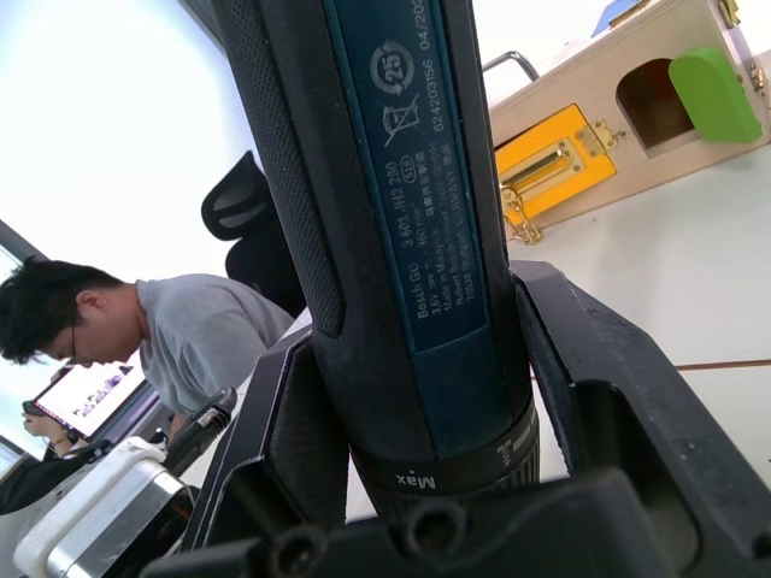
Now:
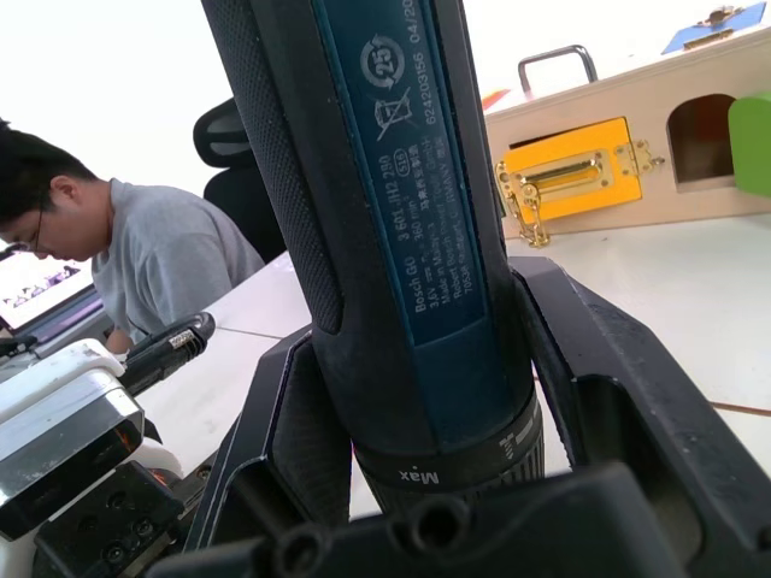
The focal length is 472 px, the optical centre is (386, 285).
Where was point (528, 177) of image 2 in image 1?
[503, 182]
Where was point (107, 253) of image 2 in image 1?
[151, 350]
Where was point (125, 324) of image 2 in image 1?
[181, 410]
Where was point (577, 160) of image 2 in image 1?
[544, 154]
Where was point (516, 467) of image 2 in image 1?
on the gripper
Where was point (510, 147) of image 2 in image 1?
hidden
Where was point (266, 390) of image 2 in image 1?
on the gripper
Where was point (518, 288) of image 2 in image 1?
on the gripper
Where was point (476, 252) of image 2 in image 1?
on the gripper
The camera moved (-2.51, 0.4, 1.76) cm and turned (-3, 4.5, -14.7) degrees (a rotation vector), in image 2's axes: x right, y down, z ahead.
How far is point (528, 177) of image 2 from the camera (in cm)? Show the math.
Match in image 1: (503, 182)
Lens distortion: small
With the camera's turn undone = (503, 182) rotated by (3, -4.5, 14.7) degrees = (491, 187)
Parallax in x = 491 - 528 = -37 px
Pixels from centre = 491 - 386 = 105 px
Depth = (focal length · move right - pixels from centre · move ahead) / parallax = (472 · (-2.51) - 105 · 1.76) / (-37) = (-1184.72 - 184.8) / (-37) = -1369.52 / (-37) = 37.0 cm
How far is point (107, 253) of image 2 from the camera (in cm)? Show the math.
Match in image 1: (151, 350)
Lens distortion: small
With the camera's turn undone = (151, 350) rotated by (3, -4.5, 14.7) degrees = (98, 259)
Parallax in x = 98 - 107 = -9 px, too small to triangulate
Estimated depth ≈ 92.3 cm
